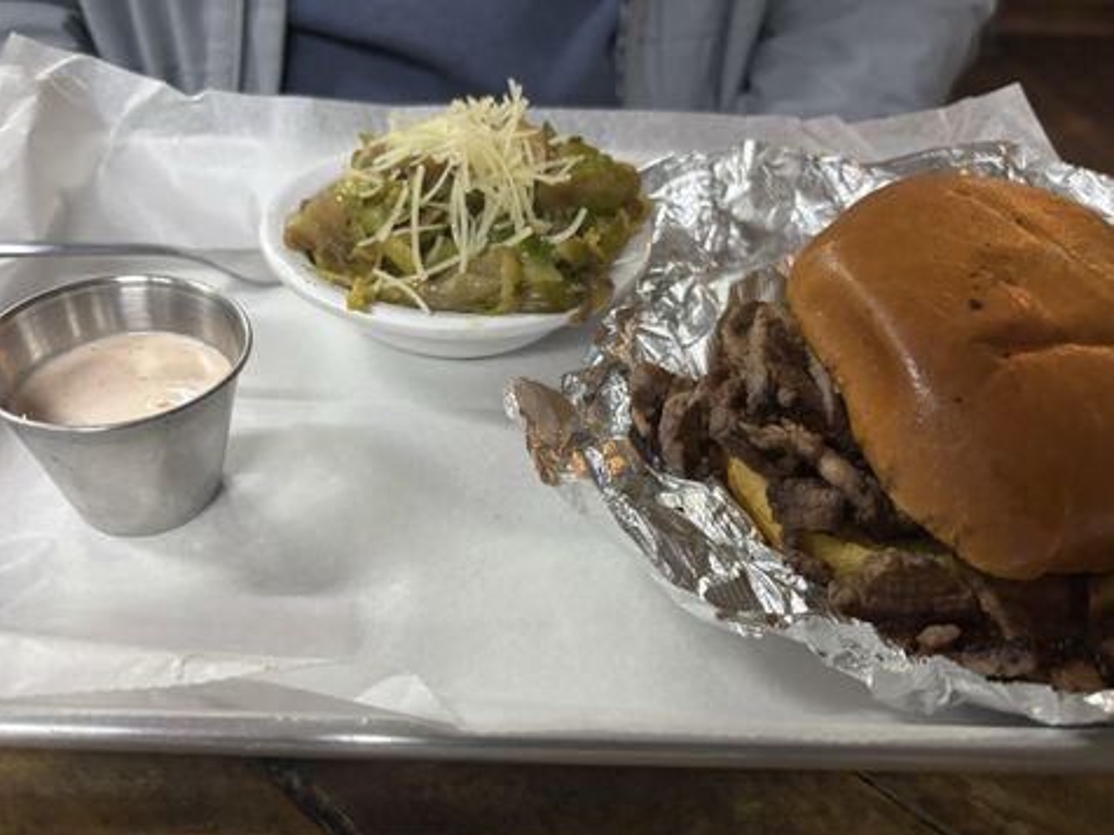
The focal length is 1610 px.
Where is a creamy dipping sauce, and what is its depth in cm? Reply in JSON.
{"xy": [118, 380], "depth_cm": 38.8}
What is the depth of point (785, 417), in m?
0.367
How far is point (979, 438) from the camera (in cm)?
33.5
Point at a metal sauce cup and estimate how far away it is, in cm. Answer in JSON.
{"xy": [127, 450], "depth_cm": 36.4}
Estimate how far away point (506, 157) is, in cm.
43.4
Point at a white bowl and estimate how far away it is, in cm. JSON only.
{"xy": [403, 316], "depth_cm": 41.7}
